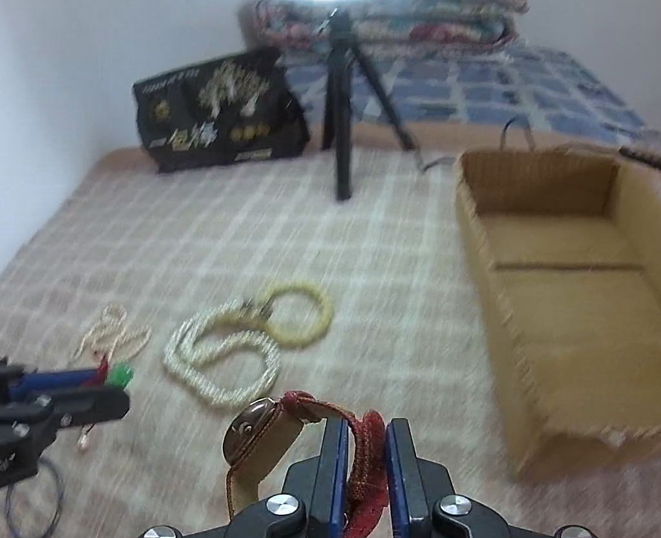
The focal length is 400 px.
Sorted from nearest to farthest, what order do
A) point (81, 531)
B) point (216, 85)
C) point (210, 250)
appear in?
point (81, 531), point (210, 250), point (216, 85)

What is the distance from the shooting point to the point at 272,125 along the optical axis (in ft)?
1.544

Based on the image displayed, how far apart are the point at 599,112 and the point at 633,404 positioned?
693 millimetres

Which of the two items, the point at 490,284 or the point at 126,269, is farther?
the point at 126,269

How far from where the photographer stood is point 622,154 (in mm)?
420

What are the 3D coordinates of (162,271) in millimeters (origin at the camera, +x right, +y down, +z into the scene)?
(-159, -1, 354)

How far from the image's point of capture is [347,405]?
0.222 metres

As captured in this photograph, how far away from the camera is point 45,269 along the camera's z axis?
16.02 inches

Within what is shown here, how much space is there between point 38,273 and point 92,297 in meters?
0.150

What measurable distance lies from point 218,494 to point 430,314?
178mm

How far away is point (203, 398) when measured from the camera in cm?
24.1

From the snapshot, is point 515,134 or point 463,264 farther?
point 515,134

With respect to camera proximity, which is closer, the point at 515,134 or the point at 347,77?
the point at 347,77

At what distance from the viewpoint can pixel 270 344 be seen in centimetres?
26.6

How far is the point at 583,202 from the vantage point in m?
0.316

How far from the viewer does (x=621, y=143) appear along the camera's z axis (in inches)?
19.25

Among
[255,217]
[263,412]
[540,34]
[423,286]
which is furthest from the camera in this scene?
[540,34]

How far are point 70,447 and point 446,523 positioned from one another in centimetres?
27.9

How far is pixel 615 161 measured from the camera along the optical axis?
0.288 metres

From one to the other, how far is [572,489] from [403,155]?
392mm

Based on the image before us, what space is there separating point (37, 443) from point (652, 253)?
1.323ft

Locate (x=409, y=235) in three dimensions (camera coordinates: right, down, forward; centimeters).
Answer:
(6.7, -3.0, 33.5)

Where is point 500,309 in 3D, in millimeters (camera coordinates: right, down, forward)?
(81, 18, 179)
